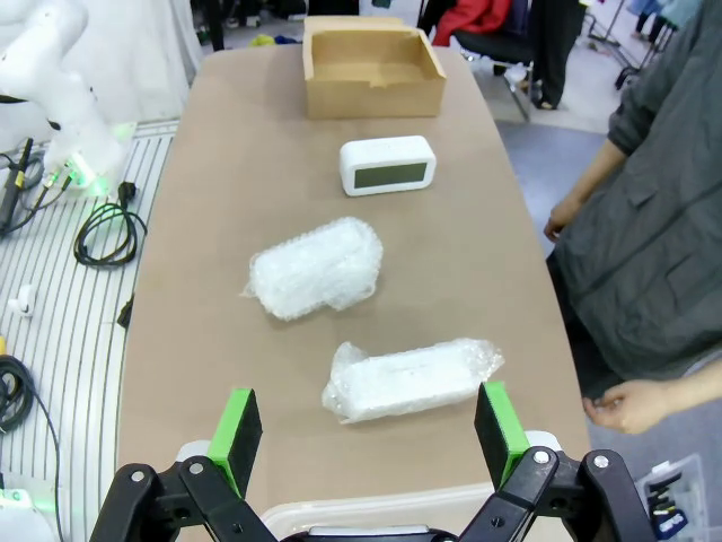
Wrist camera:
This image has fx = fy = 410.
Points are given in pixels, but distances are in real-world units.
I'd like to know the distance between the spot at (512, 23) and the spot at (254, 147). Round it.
Looks like 80 in.
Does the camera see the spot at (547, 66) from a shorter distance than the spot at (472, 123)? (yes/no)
no
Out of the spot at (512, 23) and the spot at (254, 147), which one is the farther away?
Farther: the spot at (512, 23)
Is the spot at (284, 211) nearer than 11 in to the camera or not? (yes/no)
no
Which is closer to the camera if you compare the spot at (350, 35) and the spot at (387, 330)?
The spot at (387, 330) sits closer.
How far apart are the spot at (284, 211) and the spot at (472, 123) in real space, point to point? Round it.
16 in
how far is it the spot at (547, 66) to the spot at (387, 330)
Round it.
Roughly 82 in.
